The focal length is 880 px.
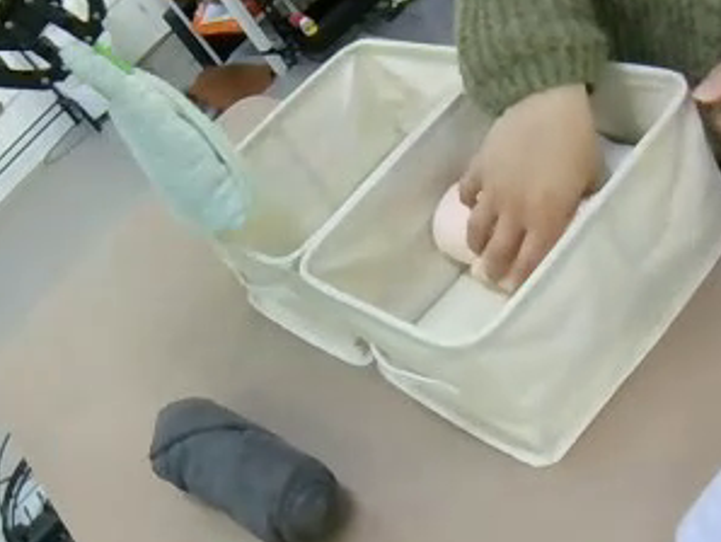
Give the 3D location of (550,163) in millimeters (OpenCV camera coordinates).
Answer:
(137, -80, 627)

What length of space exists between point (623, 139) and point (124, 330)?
637 millimetres

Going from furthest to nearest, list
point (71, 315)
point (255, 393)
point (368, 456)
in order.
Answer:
point (71, 315) → point (255, 393) → point (368, 456)

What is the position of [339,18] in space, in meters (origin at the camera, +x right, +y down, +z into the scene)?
(-0.072, -1.001, 3.375)

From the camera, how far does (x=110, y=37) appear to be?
444.5 cm

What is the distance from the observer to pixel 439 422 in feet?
2.307

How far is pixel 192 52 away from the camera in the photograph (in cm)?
401.0

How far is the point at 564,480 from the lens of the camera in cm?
60.6

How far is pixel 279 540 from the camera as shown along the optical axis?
2.117 ft

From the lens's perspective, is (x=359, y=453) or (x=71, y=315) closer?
(x=359, y=453)

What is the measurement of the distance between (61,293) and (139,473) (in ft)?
1.474

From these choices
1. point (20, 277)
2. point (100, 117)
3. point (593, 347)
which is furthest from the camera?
point (100, 117)

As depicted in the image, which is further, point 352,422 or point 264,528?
point 352,422

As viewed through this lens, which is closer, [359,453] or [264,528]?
[264,528]

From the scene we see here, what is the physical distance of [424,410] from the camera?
72.1 cm

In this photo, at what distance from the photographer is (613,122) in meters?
0.715

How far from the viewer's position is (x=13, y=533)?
3.540ft

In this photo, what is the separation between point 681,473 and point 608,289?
13.6 centimetres

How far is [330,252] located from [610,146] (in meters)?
0.262

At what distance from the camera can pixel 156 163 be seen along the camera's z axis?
0.678 meters

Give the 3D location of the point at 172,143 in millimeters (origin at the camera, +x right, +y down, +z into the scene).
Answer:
(-144, -101, 668)

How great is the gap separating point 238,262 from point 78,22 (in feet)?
0.902

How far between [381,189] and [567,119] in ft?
0.575
